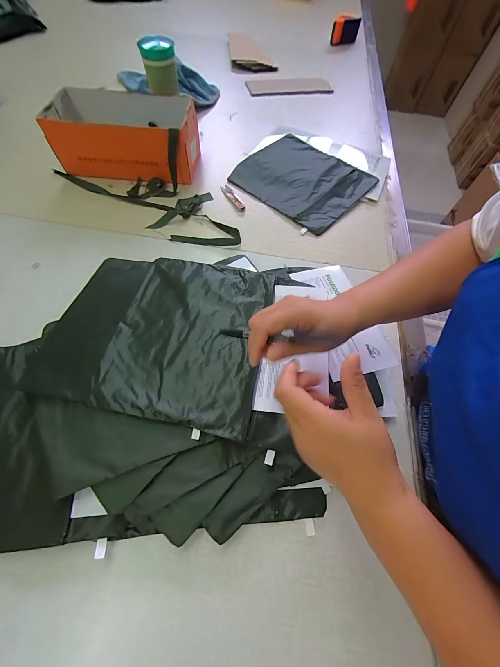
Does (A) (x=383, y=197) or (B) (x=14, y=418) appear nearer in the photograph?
(B) (x=14, y=418)

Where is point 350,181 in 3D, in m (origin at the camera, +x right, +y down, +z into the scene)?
(0.254, -0.385, 0.659)

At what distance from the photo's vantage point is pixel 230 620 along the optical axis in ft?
0.935

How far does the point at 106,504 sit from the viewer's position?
1.000 feet

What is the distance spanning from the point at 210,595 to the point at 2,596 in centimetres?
23.2

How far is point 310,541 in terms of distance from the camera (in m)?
0.316

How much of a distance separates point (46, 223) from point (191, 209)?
0.296m

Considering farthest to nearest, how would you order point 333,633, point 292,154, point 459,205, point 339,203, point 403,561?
point 459,205, point 292,154, point 339,203, point 333,633, point 403,561

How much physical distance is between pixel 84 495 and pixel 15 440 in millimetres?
132

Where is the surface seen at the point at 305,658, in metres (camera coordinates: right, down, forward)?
(0.059, 0.346, 0.276)

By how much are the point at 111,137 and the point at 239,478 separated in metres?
0.664

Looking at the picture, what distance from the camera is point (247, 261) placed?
1.578 ft

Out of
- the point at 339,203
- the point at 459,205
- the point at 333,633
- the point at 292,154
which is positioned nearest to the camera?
the point at 333,633

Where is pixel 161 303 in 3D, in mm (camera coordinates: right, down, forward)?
(-144, -49, 425)

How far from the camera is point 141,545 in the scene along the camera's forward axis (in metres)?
0.308

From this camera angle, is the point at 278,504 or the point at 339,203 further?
the point at 339,203

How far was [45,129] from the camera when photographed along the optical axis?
0.519 meters

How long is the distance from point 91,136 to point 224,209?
29.5 cm

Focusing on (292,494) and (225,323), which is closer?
(292,494)

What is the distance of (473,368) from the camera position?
0.180 meters

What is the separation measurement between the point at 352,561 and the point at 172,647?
21.6 cm

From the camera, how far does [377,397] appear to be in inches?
14.01

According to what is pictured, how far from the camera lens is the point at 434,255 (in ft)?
0.992
